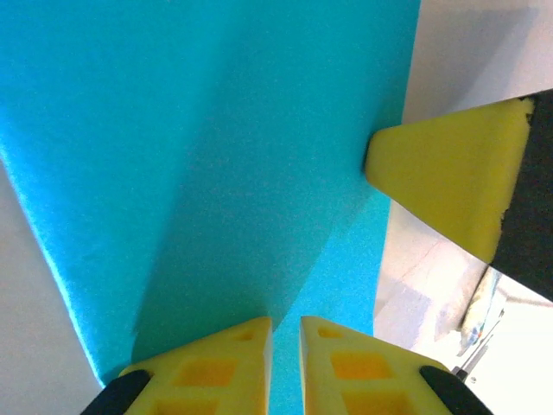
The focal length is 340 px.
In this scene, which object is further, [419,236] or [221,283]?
[419,236]

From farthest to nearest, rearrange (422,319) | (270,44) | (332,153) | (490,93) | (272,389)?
(422,319) → (490,93) → (272,389) → (332,153) → (270,44)

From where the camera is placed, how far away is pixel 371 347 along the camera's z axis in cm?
7.1

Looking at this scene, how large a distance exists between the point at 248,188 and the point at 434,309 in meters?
0.201

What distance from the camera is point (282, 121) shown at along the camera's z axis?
7.0 centimetres

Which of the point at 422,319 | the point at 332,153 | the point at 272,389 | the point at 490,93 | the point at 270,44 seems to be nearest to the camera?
the point at 270,44

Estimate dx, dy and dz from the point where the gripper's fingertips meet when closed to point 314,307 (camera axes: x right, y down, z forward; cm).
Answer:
(1.0, -0.3, 1.5)

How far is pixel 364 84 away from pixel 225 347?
0.070m

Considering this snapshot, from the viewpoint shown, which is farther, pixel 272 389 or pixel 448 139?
pixel 272 389

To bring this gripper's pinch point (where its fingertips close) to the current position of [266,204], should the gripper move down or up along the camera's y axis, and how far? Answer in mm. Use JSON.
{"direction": "up", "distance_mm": 35}

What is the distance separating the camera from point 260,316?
8.9 cm

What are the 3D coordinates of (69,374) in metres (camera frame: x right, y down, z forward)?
(-0.035, 0.028, 0.057)

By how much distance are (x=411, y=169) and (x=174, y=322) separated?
0.065 meters

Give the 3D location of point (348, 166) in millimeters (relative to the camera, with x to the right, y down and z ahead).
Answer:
(20, -11, 93)

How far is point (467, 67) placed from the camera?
12.4 centimetres

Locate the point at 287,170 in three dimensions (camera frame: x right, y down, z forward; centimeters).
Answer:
(0.2, -0.8, 7.7)

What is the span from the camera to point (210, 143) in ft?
0.200

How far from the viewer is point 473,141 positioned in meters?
0.071

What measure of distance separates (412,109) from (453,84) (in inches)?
1.12

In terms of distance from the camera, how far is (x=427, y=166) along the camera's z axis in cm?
8.0

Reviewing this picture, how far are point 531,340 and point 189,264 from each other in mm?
714

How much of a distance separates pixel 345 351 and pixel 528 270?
41 mm

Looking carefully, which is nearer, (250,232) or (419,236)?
(250,232)

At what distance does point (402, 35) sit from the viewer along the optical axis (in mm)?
88

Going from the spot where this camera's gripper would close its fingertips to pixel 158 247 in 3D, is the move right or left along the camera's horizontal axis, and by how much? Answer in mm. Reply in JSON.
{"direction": "left", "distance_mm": 23}

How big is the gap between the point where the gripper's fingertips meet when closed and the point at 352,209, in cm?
4.1

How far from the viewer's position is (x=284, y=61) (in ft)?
0.213
